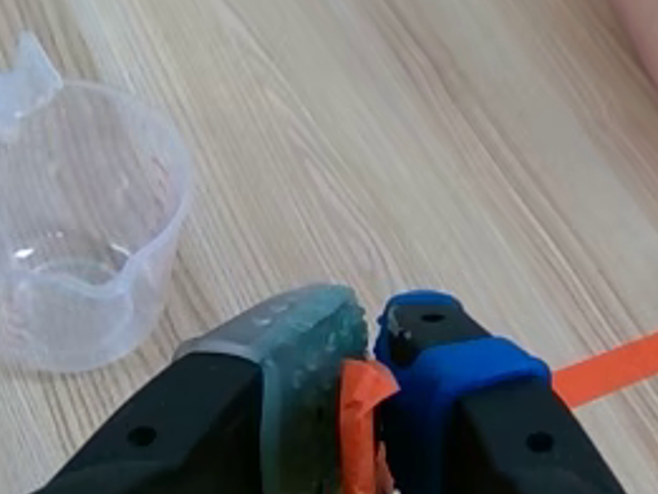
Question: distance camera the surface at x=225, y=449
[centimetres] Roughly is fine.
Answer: Roughly 10 centimetres

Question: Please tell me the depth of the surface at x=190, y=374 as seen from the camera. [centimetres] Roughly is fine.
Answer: Roughly 10 centimetres

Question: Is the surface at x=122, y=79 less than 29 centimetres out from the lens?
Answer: Nope

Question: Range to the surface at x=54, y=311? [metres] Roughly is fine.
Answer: Roughly 0.36 metres

